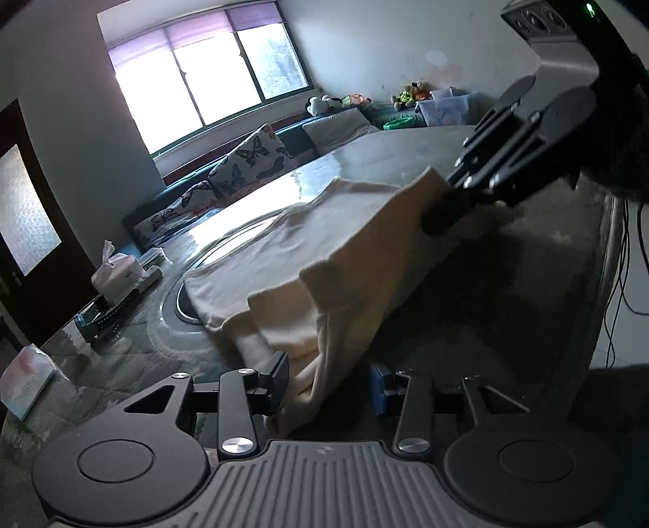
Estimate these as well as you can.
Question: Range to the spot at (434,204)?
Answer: The camera is 19.2 cm from the spot at (434,204).

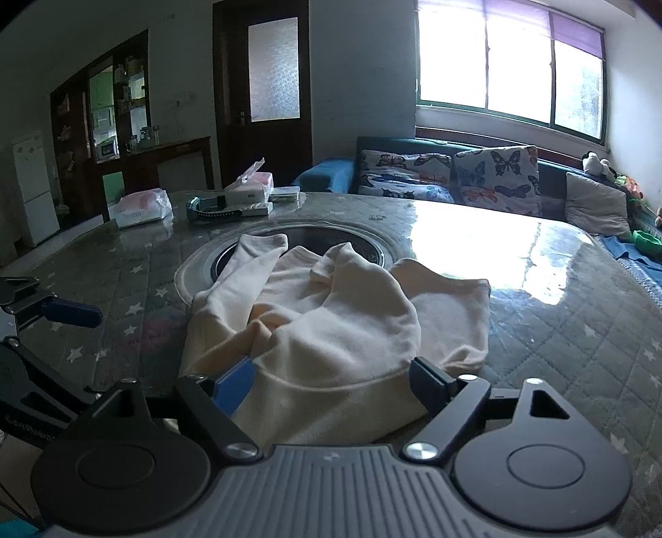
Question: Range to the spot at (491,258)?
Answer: The camera is 40.9 cm from the spot at (491,258).

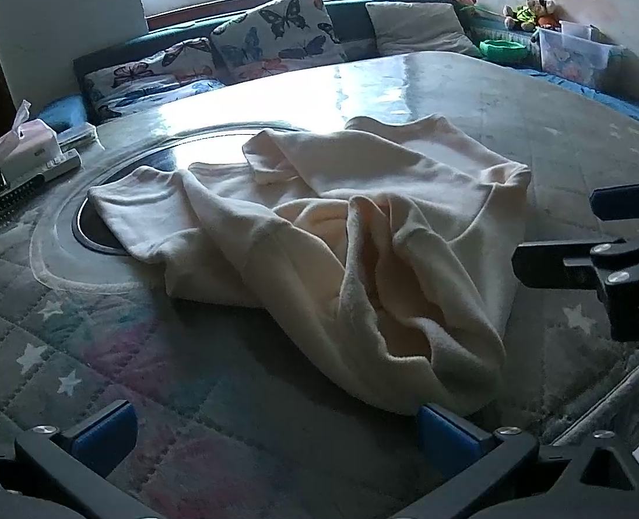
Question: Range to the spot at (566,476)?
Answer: The camera is 6.7 cm from the spot at (566,476).

